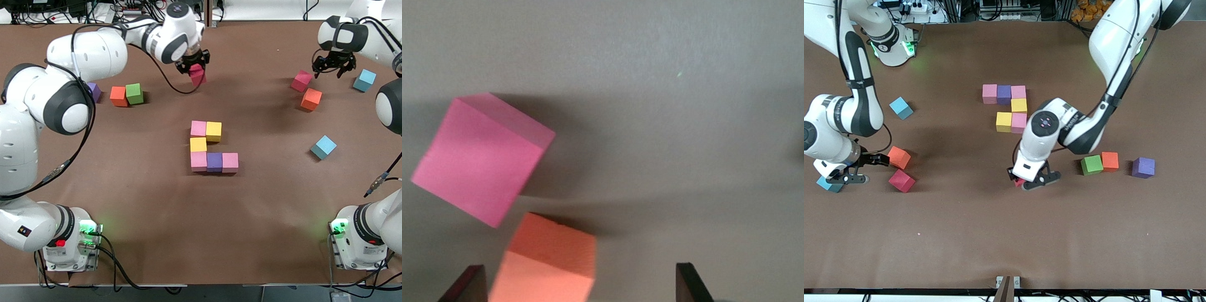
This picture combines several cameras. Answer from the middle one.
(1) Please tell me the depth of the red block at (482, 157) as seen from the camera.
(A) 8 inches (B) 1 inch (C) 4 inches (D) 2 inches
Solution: (A) 8 inches
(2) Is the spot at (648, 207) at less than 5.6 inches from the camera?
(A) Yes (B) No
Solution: (B) No
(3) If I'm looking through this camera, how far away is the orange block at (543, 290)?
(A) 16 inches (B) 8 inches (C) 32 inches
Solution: (B) 8 inches
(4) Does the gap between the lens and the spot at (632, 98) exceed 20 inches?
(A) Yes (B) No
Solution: (B) No
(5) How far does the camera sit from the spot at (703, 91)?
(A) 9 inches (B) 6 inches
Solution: (A) 9 inches
